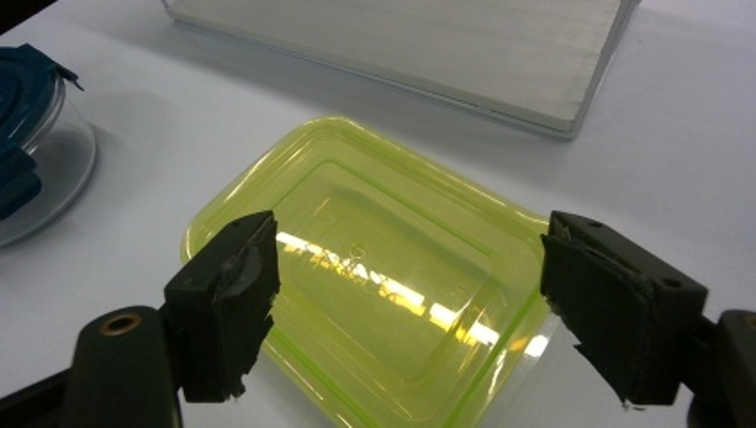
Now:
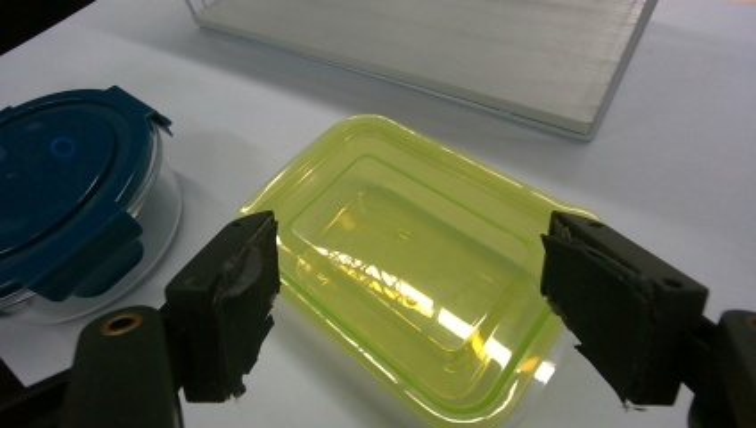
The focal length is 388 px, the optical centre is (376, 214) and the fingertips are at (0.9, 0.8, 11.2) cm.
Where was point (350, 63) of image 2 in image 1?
[324, 57]
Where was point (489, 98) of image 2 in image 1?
[467, 95]
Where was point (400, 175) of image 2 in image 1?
[365, 182]
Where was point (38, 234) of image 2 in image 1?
out of view
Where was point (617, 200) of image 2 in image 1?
[603, 203]
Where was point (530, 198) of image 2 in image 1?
[497, 208]
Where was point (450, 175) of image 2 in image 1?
[416, 182]
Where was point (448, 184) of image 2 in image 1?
[415, 192]
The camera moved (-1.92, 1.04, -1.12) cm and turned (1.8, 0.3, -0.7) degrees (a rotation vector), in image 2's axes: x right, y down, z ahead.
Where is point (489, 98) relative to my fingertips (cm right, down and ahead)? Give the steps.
Same point in image 1: (467, 95)
Lens distortion: small
Corrected for the turn = (467, 95) rotated by (-1.8, -0.3, 0.7) degrees = (465, 109)
Disparity in x = 465 - 489 = -24 px
Pixels from centre = 465 - 376 = 89 px
Depth = (focal length × move right - pixels from centre × move ahead) / disparity = (388 × (-1.92) - 89 × (-1.12)) / (-24) = (-744.96 - (-99.68)) / (-24) = -645.28 / (-24) = 26.9 cm
Right of the camera = (x - centre x) × depth / focal length = (489 - 376) × 26.9 / 388 = 7.8 cm
Down from the camera = (y - centre y) × depth / focal length = (98 - 214) × 26.9 / 388 = -8.0 cm
From the fingertips = (right, down, depth) - fingertips = (7.8, -8.0, 26.9) - (0.9, 0.8, 11.2) = (6.9, -8.8, 15.7) cm
Between the fingers? no
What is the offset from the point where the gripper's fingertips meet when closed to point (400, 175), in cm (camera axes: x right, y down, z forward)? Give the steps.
Same point in image 1: (365, 182)
Lens distortion: small
Corrected for the turn = (365, 182) rotated by (-1.8, -0.3, 0.7) degrees = (363, 194)
Disparity in x = 363 - 400 = -37 px
Pixels from centre = 363 - 376 = -13 px
Depth = (focal length × move right - pixels from centre × move ahead) / disparity = (388 × (-1.92) - (-13) × (-1.12)) / (-37) = (-744.96 - 14.56) / (-37) = -759.52 / (-37) = 20.5 cm
Right of the camera = (x - centre x) × depth / focal length = (400 - 376) × 20.5 / 388 = 1.3 cm
Down from the camera = (y - centre y) × depth / focal length = (175 - 214) × 20.5 / 388 = -2.1 cm
From the fingertips = (right, down, depth) - fingertips = (1.3, -2.1, 20.5) - (0.9, 0.8, 11.2) = (0.4, -2.9, 9.3) cm
Between the fingers? no
